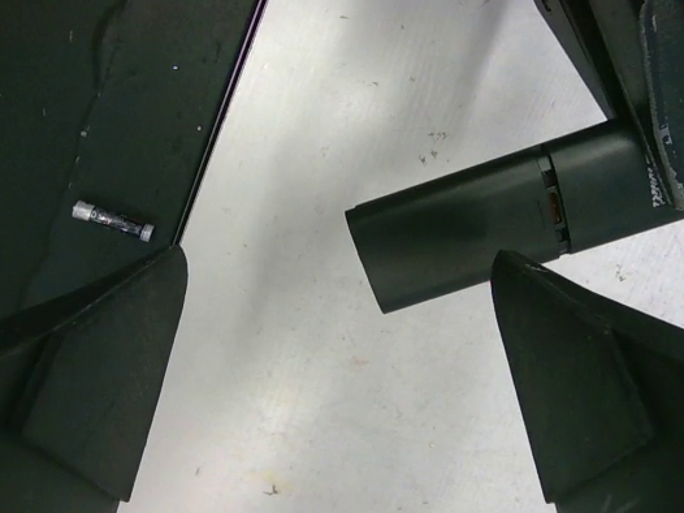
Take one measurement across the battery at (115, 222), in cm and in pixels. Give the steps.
Real size ≈ 4.4 cm
Edges: (73, 208), (150, 234)
Size in pixels = √((150 - 73)² + (234 - 208)²) = 81 px
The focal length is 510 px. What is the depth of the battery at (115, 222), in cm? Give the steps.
Depth = focal length × real size / size in pixels = 510 × 4.4 / 81 = 27.7 cm
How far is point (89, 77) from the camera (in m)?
0.271
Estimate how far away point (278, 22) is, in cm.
27.9
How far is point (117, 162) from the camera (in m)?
0.280
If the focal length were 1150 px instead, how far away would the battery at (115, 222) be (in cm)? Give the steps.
Depth = focal length × real size / size in pixels = 1150 × 4.4 / 81 = 62.5 cm
